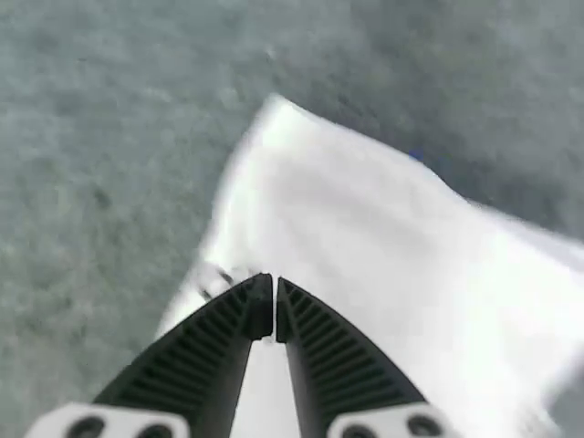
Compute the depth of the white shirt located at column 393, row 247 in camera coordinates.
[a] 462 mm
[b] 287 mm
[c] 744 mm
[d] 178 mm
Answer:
[d] 178 mm
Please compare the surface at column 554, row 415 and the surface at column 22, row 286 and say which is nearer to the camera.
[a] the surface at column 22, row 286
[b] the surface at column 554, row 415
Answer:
[a] the surface at column 22, row 286
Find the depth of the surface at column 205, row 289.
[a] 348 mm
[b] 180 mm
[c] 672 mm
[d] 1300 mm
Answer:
[b] 180 mm
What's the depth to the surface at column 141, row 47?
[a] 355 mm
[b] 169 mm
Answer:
[b] 169 mm
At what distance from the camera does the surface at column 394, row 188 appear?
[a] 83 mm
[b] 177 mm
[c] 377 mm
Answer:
[b] 177 mm
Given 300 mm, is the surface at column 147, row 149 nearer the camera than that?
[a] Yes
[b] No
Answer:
[a] Yes
